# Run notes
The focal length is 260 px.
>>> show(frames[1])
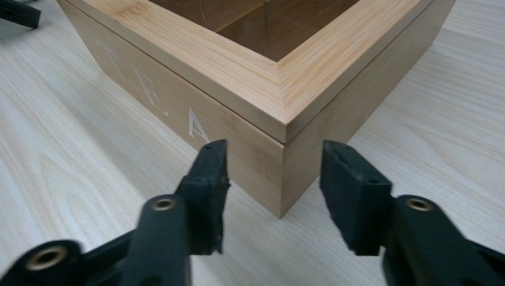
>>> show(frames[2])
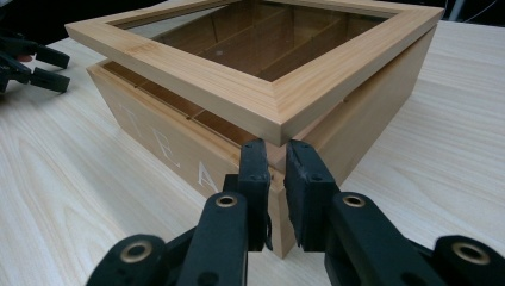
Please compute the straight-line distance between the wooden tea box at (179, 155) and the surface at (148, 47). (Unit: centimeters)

7.8 cm

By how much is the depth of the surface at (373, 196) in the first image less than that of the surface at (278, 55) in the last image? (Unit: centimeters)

24.7 cm

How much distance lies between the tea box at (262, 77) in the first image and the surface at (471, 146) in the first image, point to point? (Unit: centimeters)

16.9 cm

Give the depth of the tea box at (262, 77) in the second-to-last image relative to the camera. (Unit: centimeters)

10.4 cm

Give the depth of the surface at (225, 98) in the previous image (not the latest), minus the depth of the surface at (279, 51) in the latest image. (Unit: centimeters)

-20.8 cm

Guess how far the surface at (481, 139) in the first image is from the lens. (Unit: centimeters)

18.2 cm

